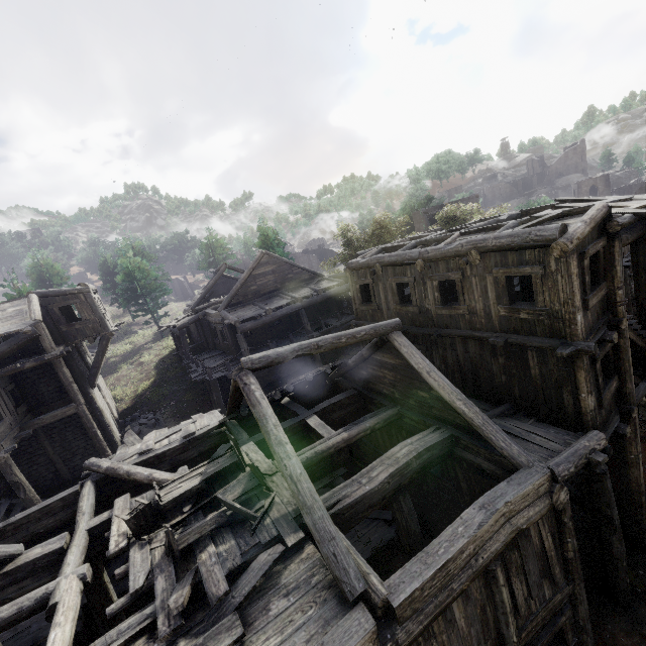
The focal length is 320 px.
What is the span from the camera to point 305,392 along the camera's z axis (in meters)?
14.0

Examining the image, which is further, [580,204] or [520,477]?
[580,204]

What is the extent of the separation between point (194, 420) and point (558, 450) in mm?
12603

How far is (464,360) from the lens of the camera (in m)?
11.2

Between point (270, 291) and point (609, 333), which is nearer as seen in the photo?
point (609, 333)

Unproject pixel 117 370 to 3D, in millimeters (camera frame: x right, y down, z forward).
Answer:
(-18750, 4377, 29484)

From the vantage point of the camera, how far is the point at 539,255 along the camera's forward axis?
8.26m

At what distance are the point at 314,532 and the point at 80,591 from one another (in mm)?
5315

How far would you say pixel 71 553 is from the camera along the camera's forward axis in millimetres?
7645

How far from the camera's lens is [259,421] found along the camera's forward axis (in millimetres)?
7391

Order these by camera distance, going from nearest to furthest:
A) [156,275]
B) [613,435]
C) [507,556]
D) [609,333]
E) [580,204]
[507,556] < [609,333] < [580,204] < [613,435] < [156,275]

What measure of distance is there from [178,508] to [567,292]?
11091mm

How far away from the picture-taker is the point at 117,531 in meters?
7.73

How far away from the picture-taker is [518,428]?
8742 mm

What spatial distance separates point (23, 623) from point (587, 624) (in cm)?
1567

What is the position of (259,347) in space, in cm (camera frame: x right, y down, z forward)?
(-435, 171, 2230)

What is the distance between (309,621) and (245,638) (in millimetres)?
1047

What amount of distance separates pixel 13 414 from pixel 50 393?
2.33m

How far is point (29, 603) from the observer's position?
664 centimetres

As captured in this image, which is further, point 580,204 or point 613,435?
point 613,435

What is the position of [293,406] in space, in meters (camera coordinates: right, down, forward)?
(-1.15, 3.22, 12.48)

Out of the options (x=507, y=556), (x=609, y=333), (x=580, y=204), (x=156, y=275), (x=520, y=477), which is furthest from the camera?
(x=156, y=275)

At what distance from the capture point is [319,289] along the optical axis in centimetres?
2272
